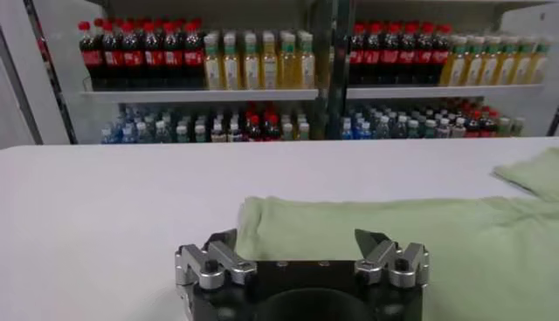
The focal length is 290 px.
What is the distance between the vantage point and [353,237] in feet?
0.890

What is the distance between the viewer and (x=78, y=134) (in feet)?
3.456

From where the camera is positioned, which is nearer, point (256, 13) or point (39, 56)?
point (256, 13)

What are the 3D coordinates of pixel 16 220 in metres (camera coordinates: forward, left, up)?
(0.286, 0.268, -0.057)

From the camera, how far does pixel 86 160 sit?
40.0 centimetres

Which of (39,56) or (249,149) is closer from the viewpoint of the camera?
(249,149)

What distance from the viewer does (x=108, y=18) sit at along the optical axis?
1.247 m

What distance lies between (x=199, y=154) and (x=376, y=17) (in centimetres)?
126.8

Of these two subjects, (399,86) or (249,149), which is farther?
(399,86)

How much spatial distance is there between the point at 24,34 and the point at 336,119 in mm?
1694

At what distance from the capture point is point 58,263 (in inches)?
9.36

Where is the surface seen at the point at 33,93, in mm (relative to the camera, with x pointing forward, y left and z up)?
(1623, 1422, 398)

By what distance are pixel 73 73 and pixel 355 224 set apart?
3.874 feet

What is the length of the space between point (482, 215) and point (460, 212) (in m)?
0.021

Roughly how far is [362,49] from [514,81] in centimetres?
69.6

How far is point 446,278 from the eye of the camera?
23.0 centimetres

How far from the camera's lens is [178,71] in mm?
1076

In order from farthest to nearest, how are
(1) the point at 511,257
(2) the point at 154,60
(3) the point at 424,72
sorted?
(3) the point at 424,72 → (2) the point at 154,60 → (1) the point at 511,257

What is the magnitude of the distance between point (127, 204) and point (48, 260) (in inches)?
3.40

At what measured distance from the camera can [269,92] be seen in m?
1.104

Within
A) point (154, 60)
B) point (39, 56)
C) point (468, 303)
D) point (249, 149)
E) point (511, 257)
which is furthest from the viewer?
point (39, 56)

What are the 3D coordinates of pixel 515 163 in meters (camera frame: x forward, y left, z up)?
(0.408, -0.336, 0.000)

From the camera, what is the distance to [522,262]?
24.5 centimetres
